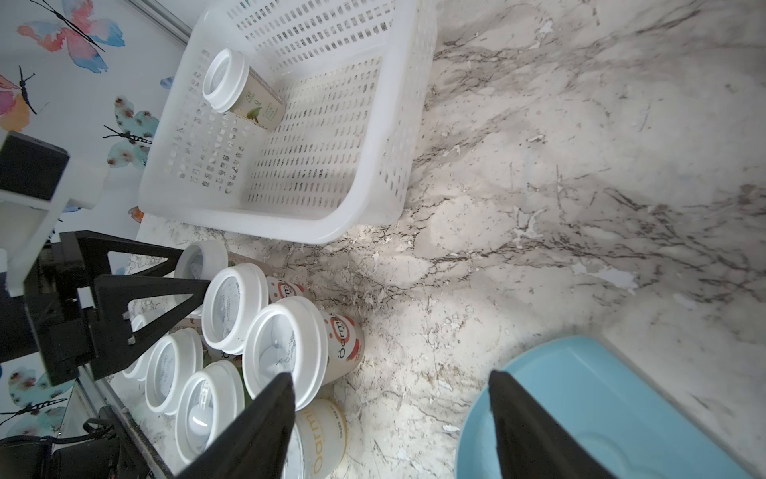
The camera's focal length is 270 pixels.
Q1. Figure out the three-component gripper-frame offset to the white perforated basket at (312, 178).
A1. left: 8.9cm, up: 0.3cm, forward: 25.3cm

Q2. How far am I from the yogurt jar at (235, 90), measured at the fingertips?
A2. 35.1cm

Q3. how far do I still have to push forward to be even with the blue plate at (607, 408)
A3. 3.2cm

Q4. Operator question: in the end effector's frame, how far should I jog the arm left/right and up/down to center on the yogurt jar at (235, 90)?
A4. left: 17.8cm, up: 9.1cm

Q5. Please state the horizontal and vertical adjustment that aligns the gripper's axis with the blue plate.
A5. right: 12.3cm, down: 5.7cm

